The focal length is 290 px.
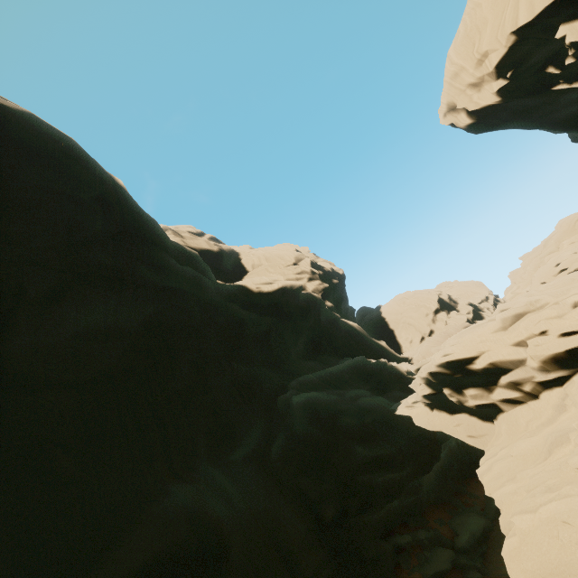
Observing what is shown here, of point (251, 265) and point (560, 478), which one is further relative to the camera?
point (251, 265)

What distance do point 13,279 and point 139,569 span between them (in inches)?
496

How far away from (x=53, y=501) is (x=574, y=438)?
15185 millimetres

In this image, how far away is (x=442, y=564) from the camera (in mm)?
15305

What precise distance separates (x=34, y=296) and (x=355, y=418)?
689 inches

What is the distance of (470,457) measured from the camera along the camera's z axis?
24297mm

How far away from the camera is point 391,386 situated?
24438mm

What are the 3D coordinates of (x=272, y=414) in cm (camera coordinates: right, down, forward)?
(-118, 885, 2044)

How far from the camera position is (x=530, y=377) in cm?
819

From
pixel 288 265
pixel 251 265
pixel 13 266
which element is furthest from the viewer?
pixel 251 265

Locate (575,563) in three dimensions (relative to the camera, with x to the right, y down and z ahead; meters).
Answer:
(4.05, 3.87, 4.08)

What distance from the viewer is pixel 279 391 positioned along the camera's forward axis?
22375 millimetres

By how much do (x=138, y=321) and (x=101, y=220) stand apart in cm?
744

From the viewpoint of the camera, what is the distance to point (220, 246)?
58500 mm

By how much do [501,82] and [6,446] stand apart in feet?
108

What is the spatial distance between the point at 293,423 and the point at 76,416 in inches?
467

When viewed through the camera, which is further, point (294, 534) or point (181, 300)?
point (181, 300)

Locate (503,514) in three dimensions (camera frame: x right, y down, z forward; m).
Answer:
(5.00, 5.25, 6.73)

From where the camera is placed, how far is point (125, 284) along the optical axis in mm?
17156

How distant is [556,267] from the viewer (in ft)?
51.4

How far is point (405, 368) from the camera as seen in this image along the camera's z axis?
27.3 m

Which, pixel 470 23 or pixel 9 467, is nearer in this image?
pixel 9 467

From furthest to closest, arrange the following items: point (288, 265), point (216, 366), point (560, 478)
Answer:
point (288, 265), point (216, 366), point (560, 478)
